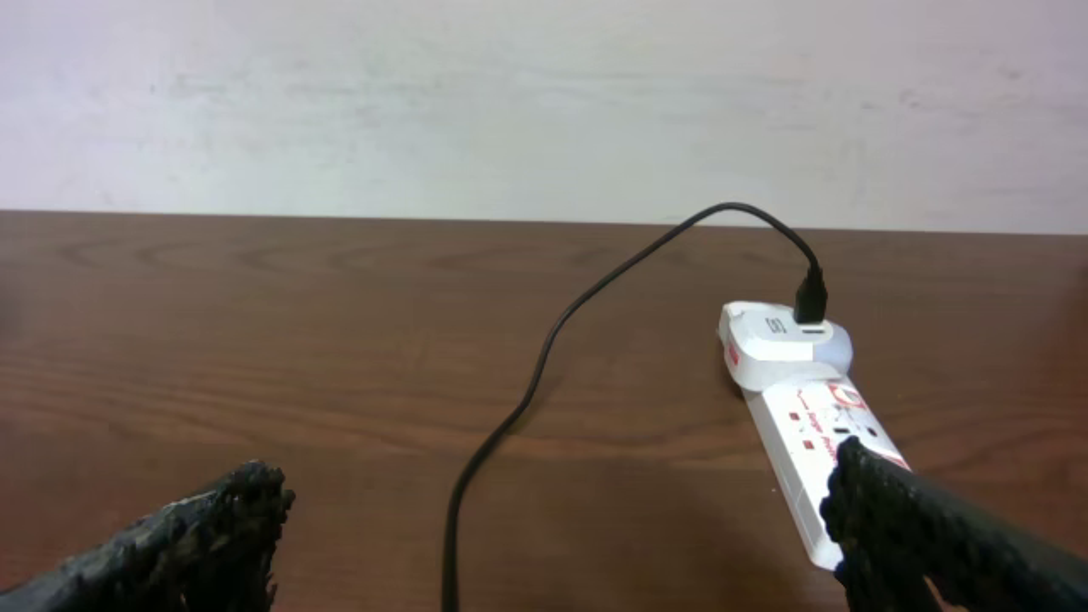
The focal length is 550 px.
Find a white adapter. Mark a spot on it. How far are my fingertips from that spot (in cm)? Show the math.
Where the fingertips would meet: pixel (537, 506), depth ≈ 9.5 cm
White adapter: pixel (787, 357), depth ≈ 32.5 cm
Ahead = object depth - fingertip depth = 32.5 - 9.5 = 23.0 cm
Right of the fingertips ≈ 14.7 cm
Down from the fingertips ≈ -0.3 cm
Distance = √(ahead² + right² + down²) = √(23.0² + 14.7² + (-0.3)²) = 27.3 cm
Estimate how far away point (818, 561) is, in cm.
26.0
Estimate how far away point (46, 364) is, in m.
0.397
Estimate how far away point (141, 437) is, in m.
0.335
